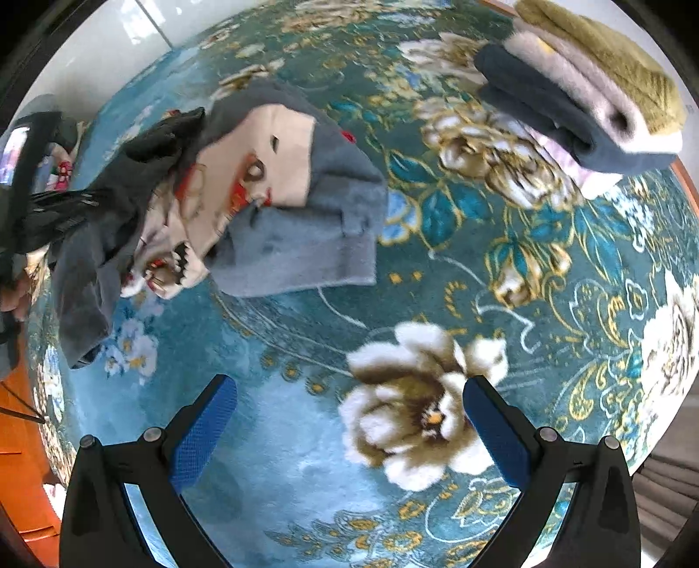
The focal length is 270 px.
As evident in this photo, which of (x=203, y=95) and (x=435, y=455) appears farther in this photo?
(x=203, y=95)

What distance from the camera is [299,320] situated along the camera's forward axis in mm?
247

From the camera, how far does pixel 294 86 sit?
1.034 ft

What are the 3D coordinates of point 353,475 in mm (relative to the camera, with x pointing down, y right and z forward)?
(161, 4, 209)

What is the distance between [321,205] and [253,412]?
20.6 centimetres

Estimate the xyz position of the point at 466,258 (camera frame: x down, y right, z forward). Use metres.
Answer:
(-0.038, 0.107, 0.228)

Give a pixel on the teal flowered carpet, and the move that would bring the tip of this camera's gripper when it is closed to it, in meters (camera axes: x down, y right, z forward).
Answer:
(437,280), offset (-0.054, 0.077, 0.100)

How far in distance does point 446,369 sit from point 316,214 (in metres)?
0.174

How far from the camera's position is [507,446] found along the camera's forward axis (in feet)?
0.223

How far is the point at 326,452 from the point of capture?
21.8cm

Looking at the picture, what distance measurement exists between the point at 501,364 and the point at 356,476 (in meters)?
0.165

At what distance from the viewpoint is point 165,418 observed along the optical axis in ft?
0.844

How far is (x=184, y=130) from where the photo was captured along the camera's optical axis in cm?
25.2

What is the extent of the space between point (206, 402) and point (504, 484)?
0.869 feet

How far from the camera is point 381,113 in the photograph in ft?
0.904

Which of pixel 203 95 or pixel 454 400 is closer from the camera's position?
pixel 454 400

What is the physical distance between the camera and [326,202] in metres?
0.219

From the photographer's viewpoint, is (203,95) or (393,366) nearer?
(393,366)
